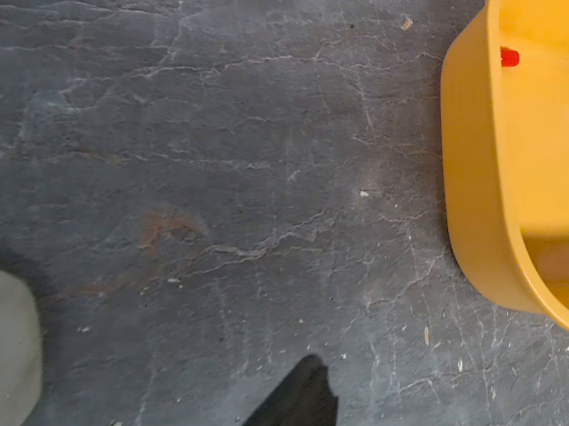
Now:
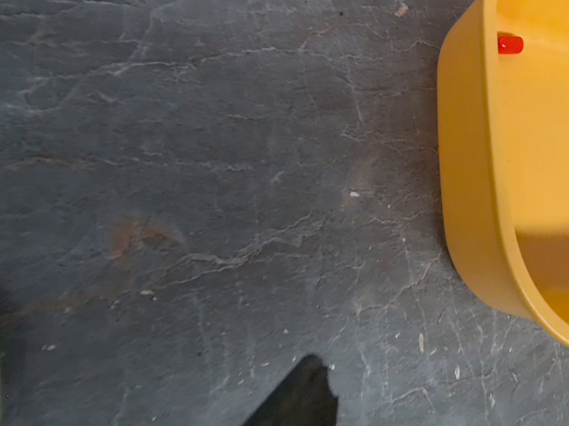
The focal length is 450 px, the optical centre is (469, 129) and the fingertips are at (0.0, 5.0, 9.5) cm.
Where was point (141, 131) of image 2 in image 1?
[169, 130]
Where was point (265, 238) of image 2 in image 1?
[282, 233]
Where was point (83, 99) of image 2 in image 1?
[118, 99]
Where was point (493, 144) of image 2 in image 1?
[497, 142]
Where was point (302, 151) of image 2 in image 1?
[316, 153]
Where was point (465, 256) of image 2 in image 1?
[467, 254]
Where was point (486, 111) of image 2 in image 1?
[491, 113]
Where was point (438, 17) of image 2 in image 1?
[440, 31]
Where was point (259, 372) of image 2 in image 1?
[276, 359]
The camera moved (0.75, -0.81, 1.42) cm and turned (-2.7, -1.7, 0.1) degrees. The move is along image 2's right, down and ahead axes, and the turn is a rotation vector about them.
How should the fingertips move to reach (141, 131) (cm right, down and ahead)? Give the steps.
Match in image 1: (169, 130)
Lens distortion: small
Corrected for the turn = (169, 130) rotated by (2.7, 1.7, -0.1) degrees = (188, 109)
Shift in x = 188 - 141 = 47 px
Pixels from centre = 188 - 469 = -281 px
Depth = (focal length · move right - pixels from centre · move ahead) / shift = (450 · 0.75 - (-281) · 1.42) / 47 = (337.5 - (-399.02)) / 47 = 736.52 / 47 = 15.7 cm
Right of the camera = (x - centre x) · depth / focal length = (141 - 469) · 15.7 / 450 = -11.4 cm
Down from the camera = (y - centre y) · depth / focal length = (131 - 129) · 15.7 / 450 = 0.1 cm
From the fingertips = (right, down, depth) - fingertips = (-11.4, 0.1, 15.7) - (0.0, 5.0, 9.5) = (-11.4, -4.9, 6.2) cm
If I closed now, would that point be between the fingertips? no
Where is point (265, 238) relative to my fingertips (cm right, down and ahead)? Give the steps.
Match in image 1: (282, 233)
Lens distortion: small
Corrected for the turn = (282, 233) rotated by (2.7, 1.7, -0.1) degrees = (299, 210)
Shift in x = 299 - 265 = 34 px
Pixels from centre = 299 - 469 = -170 px
Depth = (focal length · move right - pixels from centre · move ahead) / shift = (450 · 0.75 - (-170) · 1.42) / 34 = (337.5 - (-241.4)) / 34 = 578.9 / 34 = 17.0 cm
Right of the camera ≈ -7.7 cm
Down from the camera ≈ 3.9 cm
From the fingertips = (right, down, depth) - fingertips = (-7.7, 3.9, 17.0) - (0.0, 5.0, 9.5) = (-7.7, -1.1, 7.5) cm
If I closed now, would that point be between the fingertips? no
